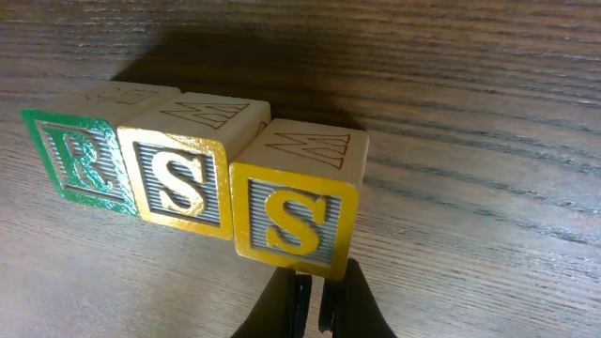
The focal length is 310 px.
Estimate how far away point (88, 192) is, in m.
0.091
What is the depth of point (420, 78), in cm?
8.0
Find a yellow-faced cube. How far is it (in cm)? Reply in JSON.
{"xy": [297, 169], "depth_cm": 6.9}
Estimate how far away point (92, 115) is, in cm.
7.9
